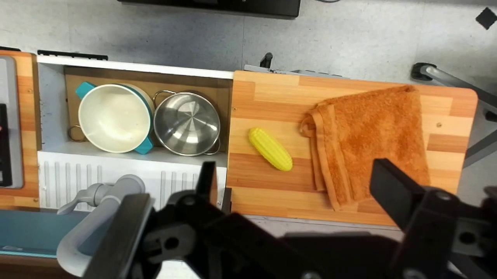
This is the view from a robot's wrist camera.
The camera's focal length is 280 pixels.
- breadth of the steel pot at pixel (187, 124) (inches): 5
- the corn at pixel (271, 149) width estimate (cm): 4
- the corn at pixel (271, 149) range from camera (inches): 18
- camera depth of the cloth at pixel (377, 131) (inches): 18
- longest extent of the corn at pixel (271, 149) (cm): 9
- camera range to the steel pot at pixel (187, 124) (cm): 54
